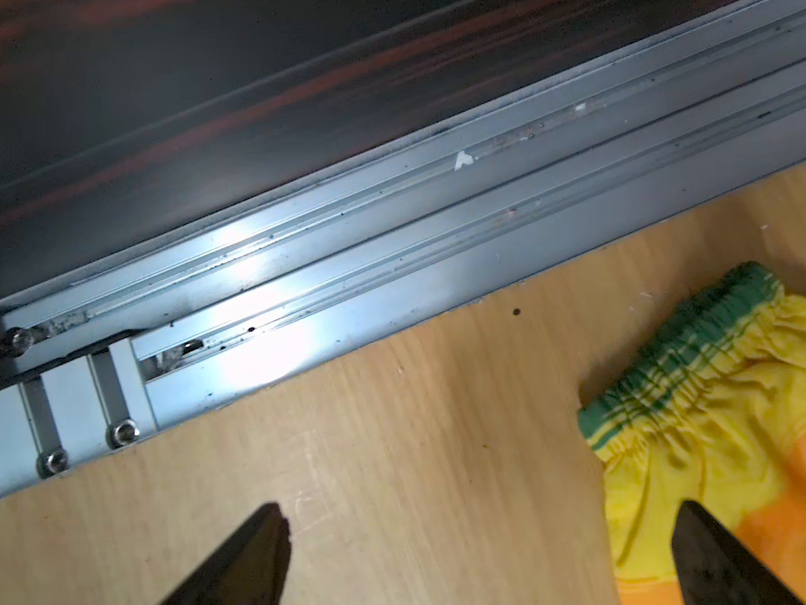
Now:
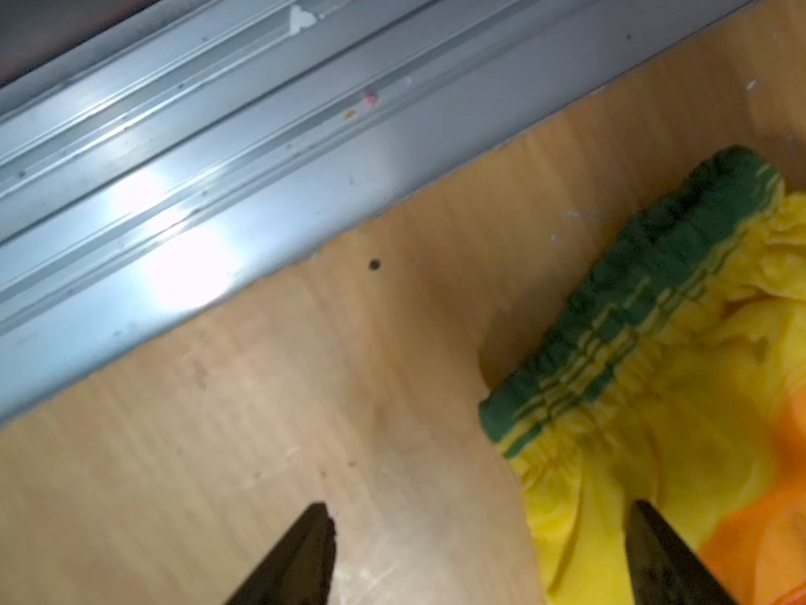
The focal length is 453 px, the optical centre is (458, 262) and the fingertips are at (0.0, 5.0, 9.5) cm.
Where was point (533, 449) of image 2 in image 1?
[615, 442]
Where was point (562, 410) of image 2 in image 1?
[637, 415]
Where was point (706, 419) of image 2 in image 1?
[733, 431]
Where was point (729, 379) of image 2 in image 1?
[749, 408]
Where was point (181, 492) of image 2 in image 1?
[373, 446]
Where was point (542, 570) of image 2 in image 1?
[613, 547]
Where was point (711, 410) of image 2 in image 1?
[737, 425]
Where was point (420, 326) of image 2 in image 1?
[540, 357]
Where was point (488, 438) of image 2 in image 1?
[582, 434]
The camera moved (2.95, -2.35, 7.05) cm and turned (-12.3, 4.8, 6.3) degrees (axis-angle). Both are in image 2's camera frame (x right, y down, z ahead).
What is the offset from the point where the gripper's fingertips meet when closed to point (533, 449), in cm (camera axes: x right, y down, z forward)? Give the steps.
Match in image 1: (615, 442)
Lens distortion: small
Without the rotation = (615, 442) rotated by (12.3, -4.8, -6.3) degrees = (578, 319)
Disparity in y = 319 - 449 = -130 px
Pixels from centre = 319 - 262 = 57 px
Depth = (focal length · move down - pixels from centre · move ahead) / disparity = (453 · (-2.35) - 57 · 7.05) / (-130) = (-1064.55 - 401.85) / (-130) = -1466.4 / (-130) = 11.3 cm
Right of the camera ≈ 1.9 cm
Down from the camera ≈ 4.3 cm
Offset = (right, down, depth) - fingertips = (1.9, 4.3, 11.3) - (0.0, 5.0, 9.5) = (1.9, -0.7, 1.8) cm
Between the fingers? no
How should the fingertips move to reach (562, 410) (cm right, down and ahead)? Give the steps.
Match in image 1: (637, 415)
Lens distortion: small
Without the rotation = (637, 415) rotated by (12.3, -4.8, -6.3) degrees = (597, 293)
Disparity in y = 293 - 410 = -117 px
Pixels from centre = 293 - 262 = 31 px
Depth = (focal length · move down - pixels from centre · move ahead) / disparity = (453 · (-2.35) - 31 · 7.05) / (-117) = (-1064.55 - 218.55) / (-117) = -1283.1 / (-117) = 11.0 cm
Right of the camera ≈ 2.5 cm
Down from the camera ≈ 3.3 cm
Offset = (right, down, depth) - fingertips = (2.5, 3.3, 11.0) - (0.0, 5.0, 9.5) = (2.5, -1.7, 1.5) cm
Between the fingers? no
